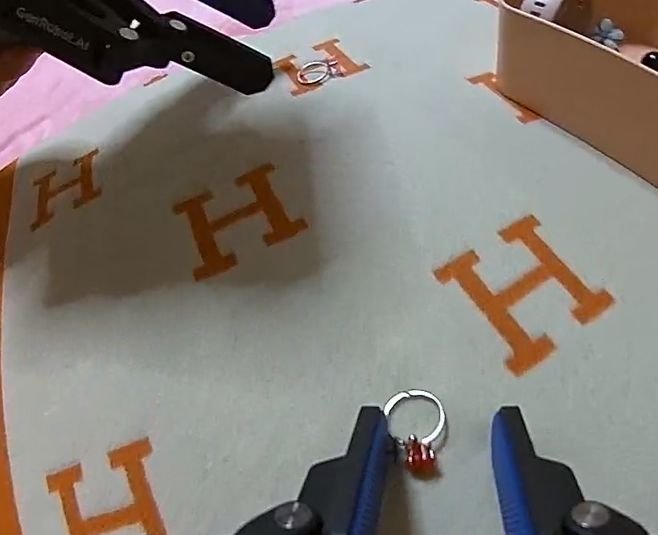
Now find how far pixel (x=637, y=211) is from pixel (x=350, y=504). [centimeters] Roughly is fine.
15 cm
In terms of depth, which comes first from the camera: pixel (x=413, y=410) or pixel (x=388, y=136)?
pixel (x=413, y=410)
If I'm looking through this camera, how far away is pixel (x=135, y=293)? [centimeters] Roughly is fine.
18 cm
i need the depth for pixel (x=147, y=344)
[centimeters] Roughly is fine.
16 cm
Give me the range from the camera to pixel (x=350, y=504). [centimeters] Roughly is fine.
8 cm
